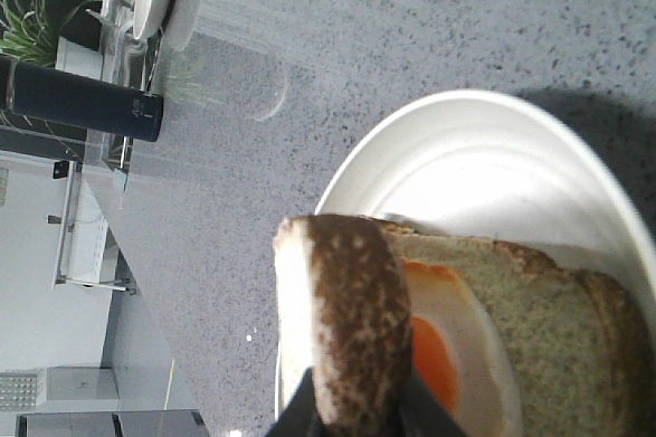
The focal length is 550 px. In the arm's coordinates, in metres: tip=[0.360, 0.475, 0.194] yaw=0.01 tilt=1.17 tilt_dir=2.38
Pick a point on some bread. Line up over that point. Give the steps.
Bread: at (570, 324)
Going straight down, the gripper lands at: (543, 412)
Offset right in the picture: about 0.012 m
Offset up in the picture: about 0.020 m
Picture right, in the arm's axes = (cos(yaw), sin(yaw)) = (cos(0.01), sin(0.01)) = (1.000, 0.010)
Picture up, in the arm's axes = (-sin(yaw), cos(yaw)) = (-0.010, 1.000)
Move = offset right * picture right + offset up * picture up = 0.012 * (1.000, 0.010) + 0.020 * (-0.010, 1.000) = (0.012, 0.020) m
New position = tip + move = (0.360, 0.475) + (0.012, 0.020) = (0.372, 0.495) m
Distance to move = sqrt(0.012^2 + 0.020^2) = 0.023 m
Lined up before the move (within 0.02 m)? 0.023 >= 0.02, so no
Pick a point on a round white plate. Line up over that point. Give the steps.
Round white plate: at (463, 162)
Going straight down, the gripper lands at: (543, 412)
Offset right in the picture: about -0.030 m
Offset up in the picture: about 0.089 m
Picture right, in the arm's axes = (cos(yaw), sin(yaw)) = (cos(0.01), sin(0.01)) = (1.000, 0.010)
Picture up, in the arm's axes = (-sin(yaw), cos(yaw)) = (-0.010, 1.000)
Move = offset right * picture right + offset up * picture up = -0.030 * (1.000, 0.010) + 0.089 * (-0.010, 1.000) = (-0.031, 0.089) m
New position = tip + move = (0.360, 0.475) + (-0.031, 0.089) = (0.329, 0.564) m
Distance to move = sqrt((-0.031)^2 + 0.089^2) = 0.094 m
Lined up before the move (within 0.02 m)? 0.094 >= 0.02, so no
